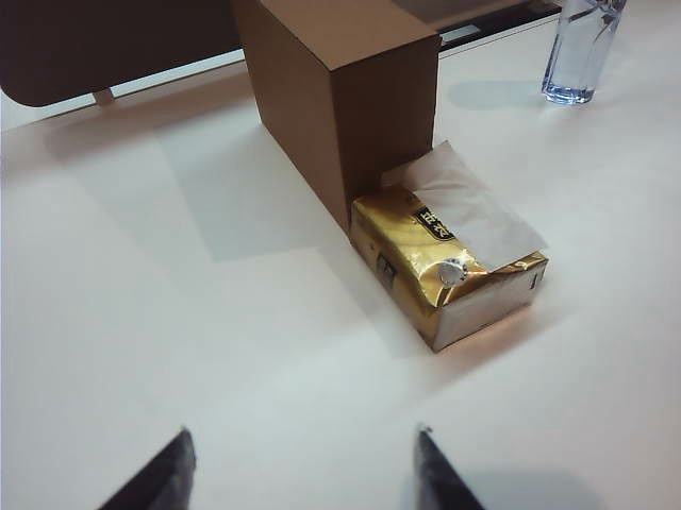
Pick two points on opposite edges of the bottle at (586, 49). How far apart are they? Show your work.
True size ~ 5.9 cm
Edge pixels: (555, 39), (606, 56)
Size in pixels = sqrt((606 - 555)**2 + (56 - 39)**2) = 54 px
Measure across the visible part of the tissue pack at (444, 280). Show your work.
True size ~ 15.0 cm
Edge pixels: (350, 235), (509, 312)
Size in pixels = sqrt((509 - 350)**2 + (312 - 235)**2) = 177 px
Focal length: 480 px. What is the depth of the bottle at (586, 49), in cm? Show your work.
Distance = focal length * true size / size in pixels = 480 * 5.9 / 54 = 52.4 cm
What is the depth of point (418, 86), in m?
0.368
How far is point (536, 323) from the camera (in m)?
0.387
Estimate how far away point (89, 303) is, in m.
0.427
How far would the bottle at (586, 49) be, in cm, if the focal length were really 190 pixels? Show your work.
Distance = focal length * true size / size in pixels = 190 * 5.9 / 54 = 20.8 cm
